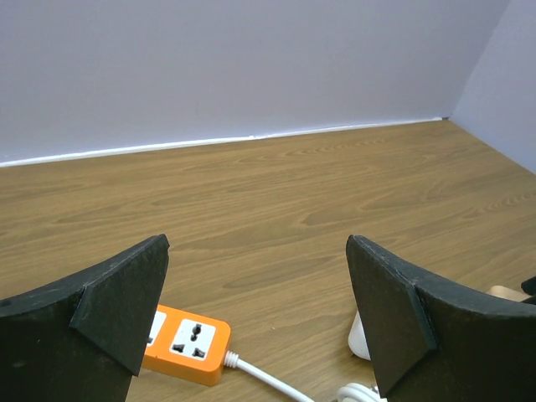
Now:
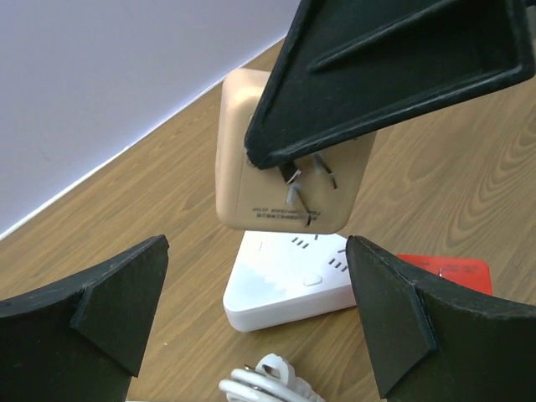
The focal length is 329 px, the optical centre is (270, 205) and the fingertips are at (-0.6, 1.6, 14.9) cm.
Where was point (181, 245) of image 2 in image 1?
[296, 252]
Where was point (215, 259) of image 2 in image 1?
[327, 280]
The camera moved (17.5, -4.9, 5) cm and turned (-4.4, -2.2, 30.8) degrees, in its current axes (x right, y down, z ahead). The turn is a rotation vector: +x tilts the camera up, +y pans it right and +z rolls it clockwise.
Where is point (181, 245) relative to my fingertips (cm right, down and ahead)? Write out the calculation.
Match in image 1: (296, 252)
Lens distortion: small
Without the rotation = (296, 252) rotated by (4.4, 2.2, -30.8) degrees = (322, 205)
Disparity in x = 322 - 181 = 141 px
Pixels from centre = 322 - 270 = 52 px
Depth = (focal length * move right - pixels from centre * move ahead) / disparity = (329 * 17.5 - 52 * 5) / 141 = (5757.5 - 260) / 141 = 5497.5 / 141 = 39.0 cm
Right of the camera = (x - centre x) * depth / focal length = (181 - 270) * 39.0 / 329 = -10.6 cm
Down from the camera = (y - centre y) * depth / focal length = (245 - 205) * 39.0 / 329 = 4.7 cm
Offset = (right, down, depth) - fingertips = (-10.6, 4.7, 39.0) - (-0.6, 1.6, 14.9) = (-10.0, 3.1, 24.1) cm
Between the fingers? no
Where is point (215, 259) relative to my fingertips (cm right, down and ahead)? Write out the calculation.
Match in image 1: (327, 280)
Lens distortion: small
Without the rotation = (327, 280) rotated by (4.4, 2.2, -30.8) degrees = (363, 213)
Disparity in x = 363 - 215 = 148 px
Pixels from centre = 363 - 270 = 93 px
Depth = (focal length * move right - pixels from centre * move ahead) / disparity = (329 * 17.5 - 93 * 5) / 148 = (5757.5 - 465) / 148 = 5292.5 / 148 = 35.8 cm
Right of the camera = (x - centre x) * depth / focal length = (215 - 270) * 35.8 / 329 = -6.0 cm
Down from the camera = (y - centre y) * depth / focal length = (259 - 205) * 35.8 / 329 = 5.9 cm
Offset = (right, down, depth) - fingertips = (-6.0, 5.9, 35.8) - (-0.6, 1.6, 14.9) = (-5.4, 4.3, 20.9) cm
Between the fingers? no
